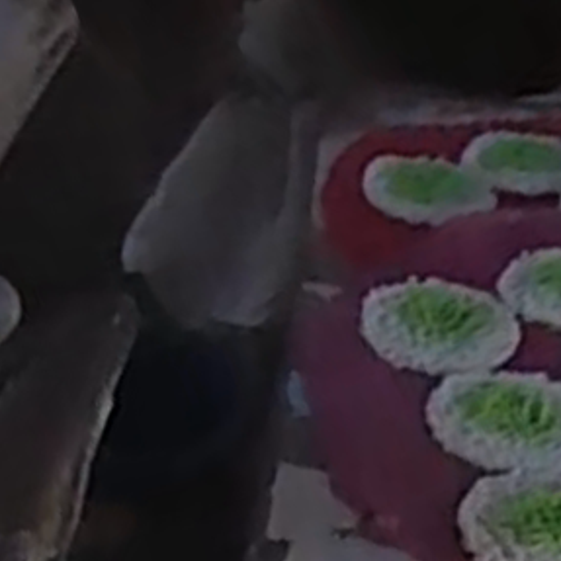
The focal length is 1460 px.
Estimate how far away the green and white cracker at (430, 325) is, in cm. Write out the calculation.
Opposite edges: (361, 307), (519, 341)
True size ≈ 8.3 cm
Size in pixels = √((519 - 361)² + (341 - 307)²) = 162 px
Depth = focal length × true size / size in pixels = 1460 × 8.3 / 162 = 74.8 cm
